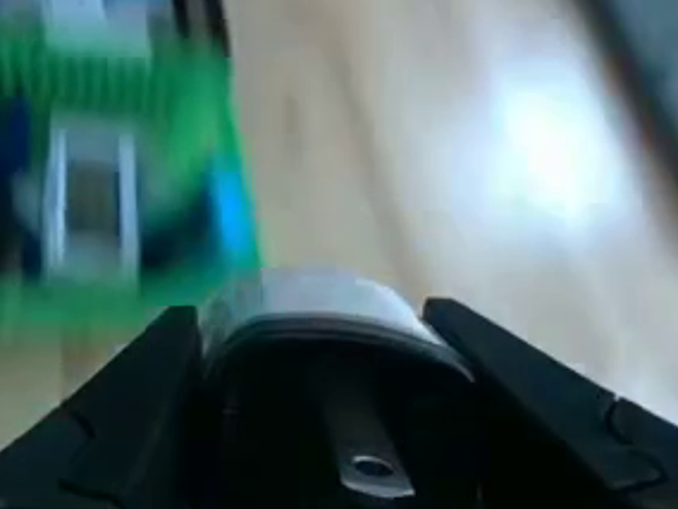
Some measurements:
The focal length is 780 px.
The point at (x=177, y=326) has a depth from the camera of 9.6cm.
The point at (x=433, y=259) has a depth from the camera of 39.7cm.
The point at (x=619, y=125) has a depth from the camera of 52.8cm.
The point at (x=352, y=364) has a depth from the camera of 8.1cm.
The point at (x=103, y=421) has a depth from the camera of 7.0cm.
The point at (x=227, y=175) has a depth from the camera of 28.3cm.
